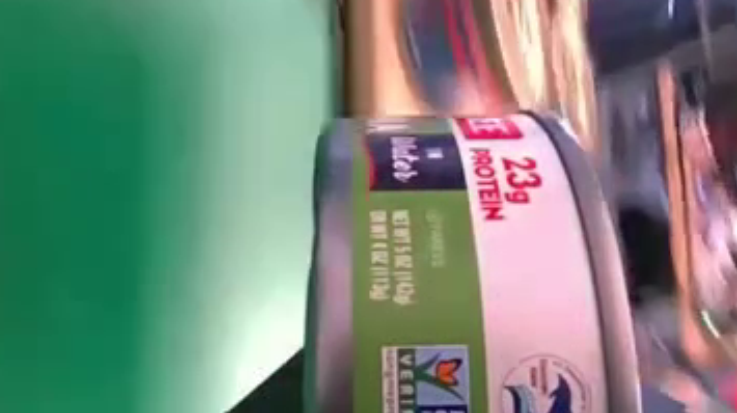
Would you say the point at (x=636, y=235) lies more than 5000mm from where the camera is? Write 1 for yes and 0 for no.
0
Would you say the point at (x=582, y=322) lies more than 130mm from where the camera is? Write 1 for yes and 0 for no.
0
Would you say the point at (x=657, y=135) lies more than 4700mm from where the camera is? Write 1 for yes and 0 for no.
0
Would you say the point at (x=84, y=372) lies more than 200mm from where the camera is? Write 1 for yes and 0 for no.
1
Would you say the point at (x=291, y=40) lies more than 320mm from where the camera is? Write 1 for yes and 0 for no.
1
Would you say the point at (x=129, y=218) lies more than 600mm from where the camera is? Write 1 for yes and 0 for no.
0
